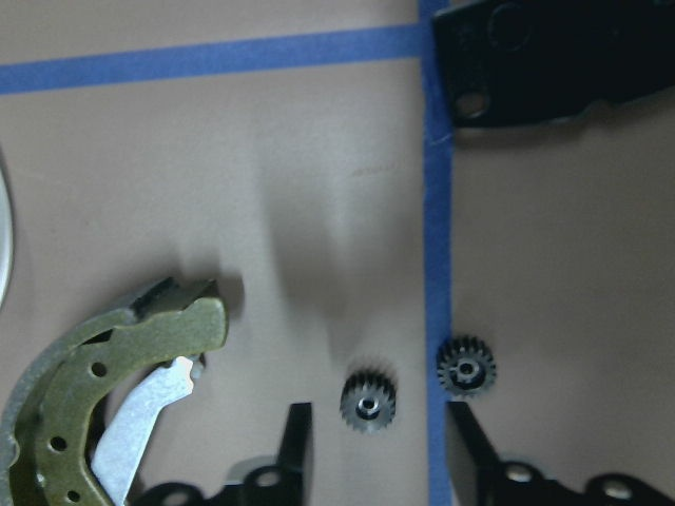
[request] Distance from the end of the fingers to the bearing gear at (x=465, y=361), please. I need it in centimeters. Roughly is fine.
[reply] 4 centimeters
